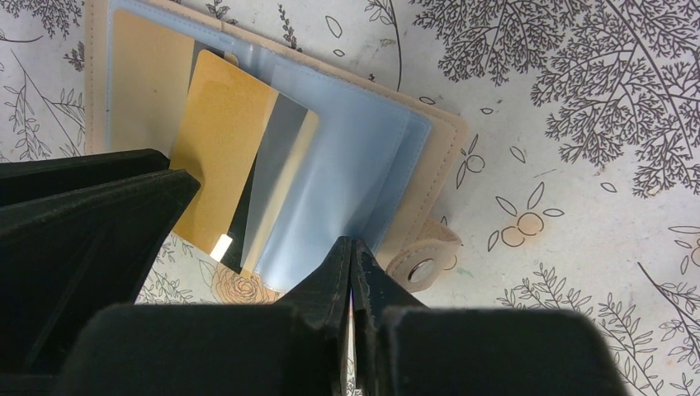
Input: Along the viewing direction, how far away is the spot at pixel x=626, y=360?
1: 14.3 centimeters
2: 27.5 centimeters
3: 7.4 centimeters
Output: 1
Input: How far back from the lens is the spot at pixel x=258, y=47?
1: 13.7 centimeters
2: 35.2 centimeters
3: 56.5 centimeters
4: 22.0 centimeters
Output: 1
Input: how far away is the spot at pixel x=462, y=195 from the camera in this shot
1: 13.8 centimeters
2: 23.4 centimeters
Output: 1
